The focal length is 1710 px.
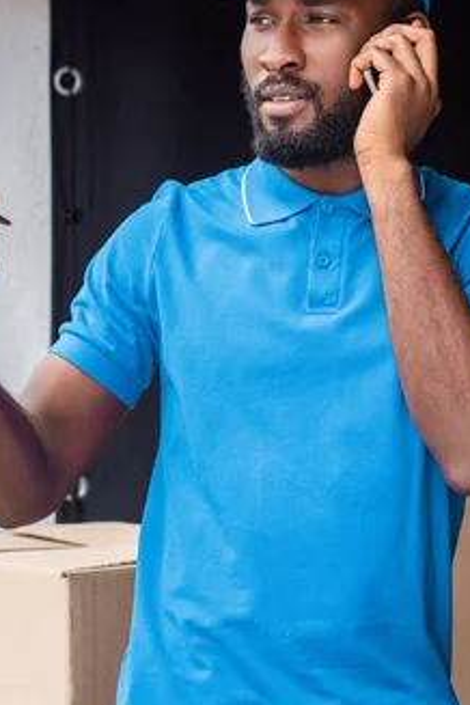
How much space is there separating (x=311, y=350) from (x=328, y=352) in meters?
0.01

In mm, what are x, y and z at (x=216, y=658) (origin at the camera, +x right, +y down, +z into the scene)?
(-14, 239, 1336)

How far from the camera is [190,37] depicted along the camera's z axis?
8.96ft

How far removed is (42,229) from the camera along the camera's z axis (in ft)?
9.05

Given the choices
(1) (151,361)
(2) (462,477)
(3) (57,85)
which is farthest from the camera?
(3) (57,85)

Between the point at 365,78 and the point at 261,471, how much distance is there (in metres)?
0.37

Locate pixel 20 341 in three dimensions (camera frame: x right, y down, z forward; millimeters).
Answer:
(-347, -17, 2752)

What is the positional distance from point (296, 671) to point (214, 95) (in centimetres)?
157

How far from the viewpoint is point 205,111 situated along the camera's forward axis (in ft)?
8.97

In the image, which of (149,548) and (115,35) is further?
(115,35)

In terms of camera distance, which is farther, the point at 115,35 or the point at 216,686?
the point at 115,35

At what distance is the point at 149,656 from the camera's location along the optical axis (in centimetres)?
137

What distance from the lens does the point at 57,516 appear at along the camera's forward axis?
2.74 m

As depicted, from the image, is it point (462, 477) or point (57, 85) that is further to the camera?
point (57, 85)

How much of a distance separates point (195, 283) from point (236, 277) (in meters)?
0.04

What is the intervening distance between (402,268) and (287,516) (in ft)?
0.70

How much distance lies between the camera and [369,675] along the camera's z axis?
1.32 meters

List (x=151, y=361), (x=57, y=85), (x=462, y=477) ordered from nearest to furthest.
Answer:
(x=462, y=477), (x=151, y=361), (x=57, y=85)

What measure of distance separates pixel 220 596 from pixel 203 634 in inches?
1.3

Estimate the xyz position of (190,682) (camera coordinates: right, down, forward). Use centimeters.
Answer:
(-3, 26, 134)

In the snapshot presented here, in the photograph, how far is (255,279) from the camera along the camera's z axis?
144 centimetres

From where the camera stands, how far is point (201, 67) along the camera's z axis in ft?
8.97

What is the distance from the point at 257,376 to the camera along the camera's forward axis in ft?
4.57
